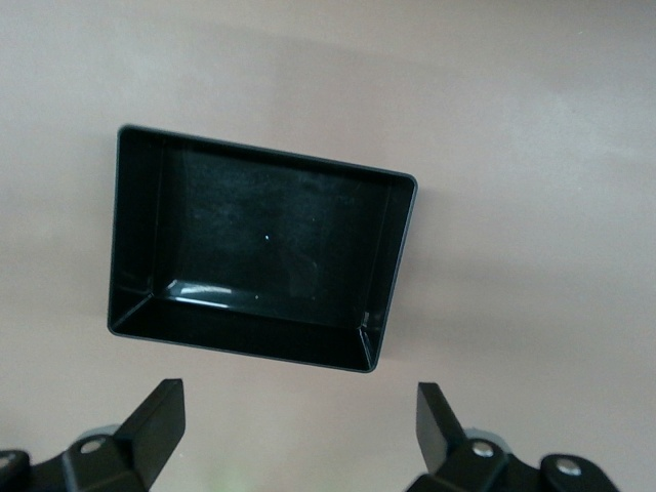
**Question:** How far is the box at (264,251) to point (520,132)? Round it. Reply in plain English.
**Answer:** The distance from the box at (264,251) to point (520,132) is 15 inches.

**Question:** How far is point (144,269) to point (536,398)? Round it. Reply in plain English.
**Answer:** The distance from point (144,269) to point (536,398) is 24 inches.

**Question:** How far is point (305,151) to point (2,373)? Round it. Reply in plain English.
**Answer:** The distance from point (305,151) to point (2,373) is 22 inches.

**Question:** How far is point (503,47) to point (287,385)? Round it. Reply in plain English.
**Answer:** The distance from point (503,47) to point (287,385) is 21 inches.

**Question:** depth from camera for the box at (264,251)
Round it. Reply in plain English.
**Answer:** In camera coordinates, the box at (264,251) has a depth of 21 inches.

